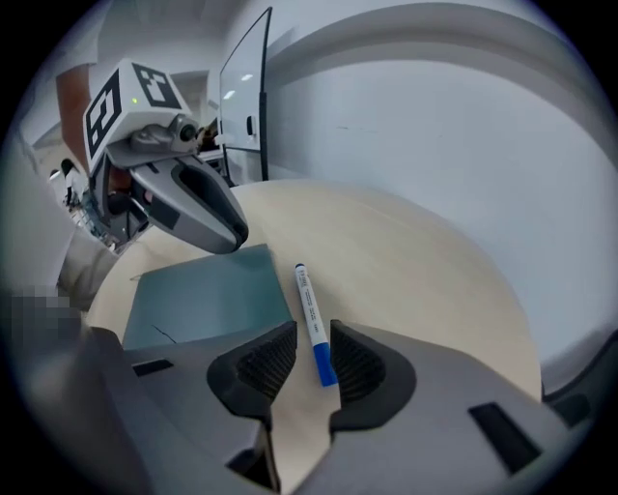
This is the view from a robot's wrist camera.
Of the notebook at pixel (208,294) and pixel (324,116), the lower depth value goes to the notebook at pixel (208,294).
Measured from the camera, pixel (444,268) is 24.9 cm away.
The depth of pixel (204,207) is 10.0 cm.
